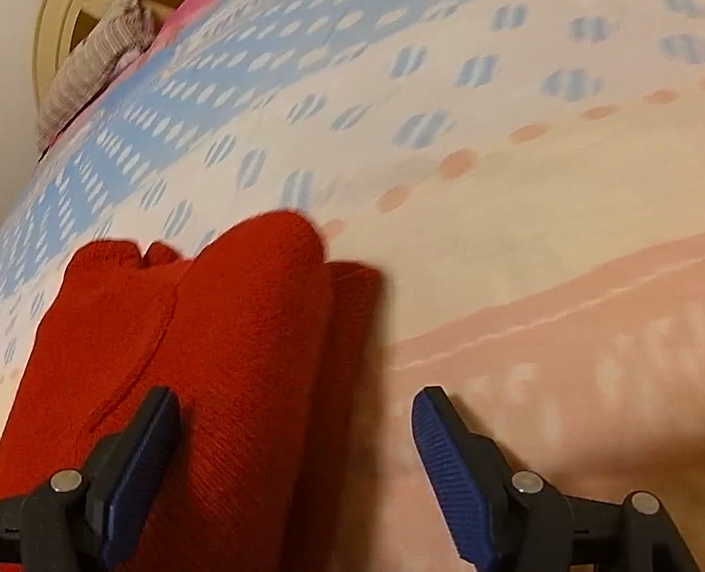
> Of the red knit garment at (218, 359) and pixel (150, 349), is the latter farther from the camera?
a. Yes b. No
a
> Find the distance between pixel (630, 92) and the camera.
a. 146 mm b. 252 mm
a
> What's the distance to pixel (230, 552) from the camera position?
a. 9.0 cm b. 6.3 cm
a
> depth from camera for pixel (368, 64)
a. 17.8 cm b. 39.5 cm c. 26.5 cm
c
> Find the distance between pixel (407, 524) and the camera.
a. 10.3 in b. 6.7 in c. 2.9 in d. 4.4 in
d
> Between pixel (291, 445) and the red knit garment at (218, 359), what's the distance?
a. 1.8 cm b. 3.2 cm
b
